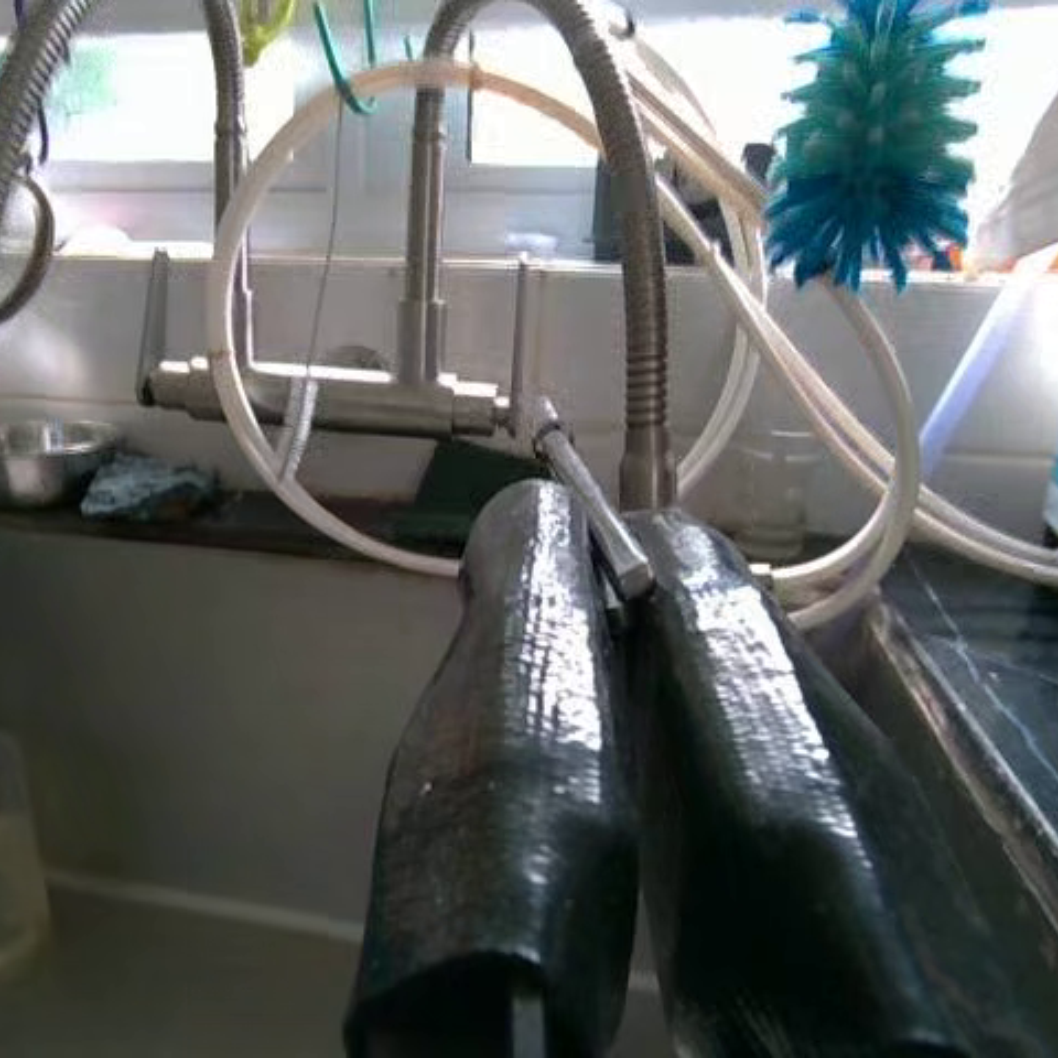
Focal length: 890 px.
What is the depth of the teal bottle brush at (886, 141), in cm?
23.7
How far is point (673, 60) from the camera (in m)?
0.415
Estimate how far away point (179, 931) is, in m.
0.486
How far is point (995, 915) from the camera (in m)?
0.216
